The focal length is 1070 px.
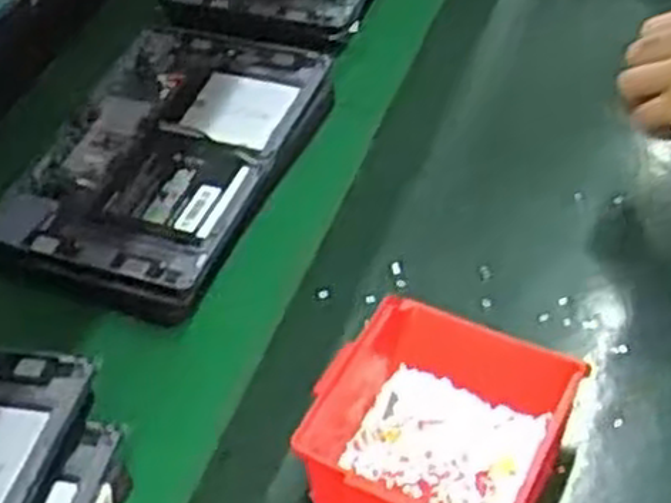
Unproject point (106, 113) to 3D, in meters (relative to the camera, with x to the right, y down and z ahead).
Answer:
(-0.177, -0.107, 0.843)

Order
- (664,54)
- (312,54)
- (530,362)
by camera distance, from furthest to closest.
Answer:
(312,54), (664,54), (530,362)

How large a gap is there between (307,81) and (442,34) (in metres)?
0.13

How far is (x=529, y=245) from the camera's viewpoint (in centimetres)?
74.8

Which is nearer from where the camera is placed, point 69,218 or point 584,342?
point 584,342

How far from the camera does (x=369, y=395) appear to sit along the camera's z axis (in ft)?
2.05

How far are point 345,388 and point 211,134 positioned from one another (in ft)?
0.94

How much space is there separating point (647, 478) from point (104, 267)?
0.37 meters

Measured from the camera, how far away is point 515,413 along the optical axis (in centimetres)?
61.5

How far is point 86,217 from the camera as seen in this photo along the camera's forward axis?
75.5 centimetres

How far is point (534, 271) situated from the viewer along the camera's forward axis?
0.71m

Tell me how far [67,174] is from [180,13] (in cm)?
23.6

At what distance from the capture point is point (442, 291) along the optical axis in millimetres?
720

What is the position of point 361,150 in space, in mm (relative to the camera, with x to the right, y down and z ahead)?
(19, -75, 808)

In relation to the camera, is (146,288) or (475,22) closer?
(146,288)

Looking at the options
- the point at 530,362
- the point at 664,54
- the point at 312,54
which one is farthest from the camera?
the point at 312,54

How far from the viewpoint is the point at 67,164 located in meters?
0.80

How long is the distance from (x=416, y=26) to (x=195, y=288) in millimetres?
353

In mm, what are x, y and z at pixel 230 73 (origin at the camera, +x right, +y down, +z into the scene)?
(-85, -144, 884)

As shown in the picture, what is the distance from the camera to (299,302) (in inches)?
27.42

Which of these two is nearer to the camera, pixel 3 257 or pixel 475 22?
pixel 3 257

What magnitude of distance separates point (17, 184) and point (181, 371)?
0.718ft

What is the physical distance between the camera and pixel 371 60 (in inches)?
35.85
